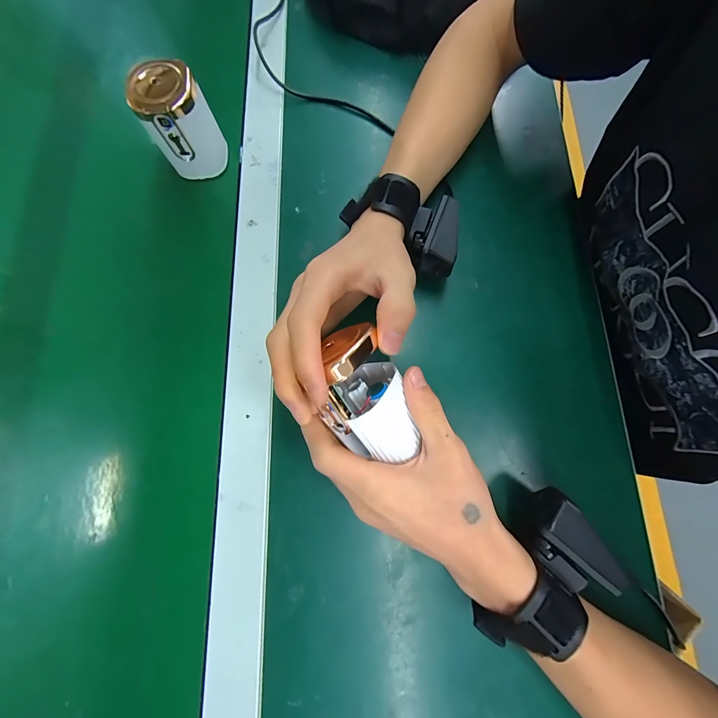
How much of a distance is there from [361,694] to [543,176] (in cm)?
48.1

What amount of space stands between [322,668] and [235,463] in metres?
0.160

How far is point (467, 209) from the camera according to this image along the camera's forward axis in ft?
0.990

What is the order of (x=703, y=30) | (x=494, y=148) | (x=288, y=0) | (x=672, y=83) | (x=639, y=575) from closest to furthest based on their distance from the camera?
(x=703, y=30)
(x=672, y=83)
(x=639, y=575)
(x=494, y=148)
(x=288, y=0)

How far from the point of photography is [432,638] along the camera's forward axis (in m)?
0.225

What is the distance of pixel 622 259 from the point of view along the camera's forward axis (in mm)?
240

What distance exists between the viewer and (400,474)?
182 mm

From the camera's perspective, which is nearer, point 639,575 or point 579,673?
point 579,673

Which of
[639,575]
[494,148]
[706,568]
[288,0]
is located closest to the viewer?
[639,575]

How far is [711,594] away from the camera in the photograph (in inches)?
19.11

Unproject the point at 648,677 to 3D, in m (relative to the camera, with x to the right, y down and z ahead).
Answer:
(0.167, 0.184, 0.175)

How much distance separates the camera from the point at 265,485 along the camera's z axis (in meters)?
0.247

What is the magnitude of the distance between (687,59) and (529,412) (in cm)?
24.8

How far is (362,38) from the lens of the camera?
33.6cm

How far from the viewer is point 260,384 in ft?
0.873

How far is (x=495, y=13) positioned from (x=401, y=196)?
17.0 centimetres

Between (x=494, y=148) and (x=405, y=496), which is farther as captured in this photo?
(x=494, y=148)

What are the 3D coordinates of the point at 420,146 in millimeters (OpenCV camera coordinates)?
(50, -174, 248)

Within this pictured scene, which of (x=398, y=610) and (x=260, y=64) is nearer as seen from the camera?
(x=398, y=610)

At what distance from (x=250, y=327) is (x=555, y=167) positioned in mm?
349

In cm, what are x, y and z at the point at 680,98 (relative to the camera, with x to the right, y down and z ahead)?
(20.1, -16.3, 19.0)

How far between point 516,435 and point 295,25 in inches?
20.13

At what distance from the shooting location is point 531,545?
0.203 m
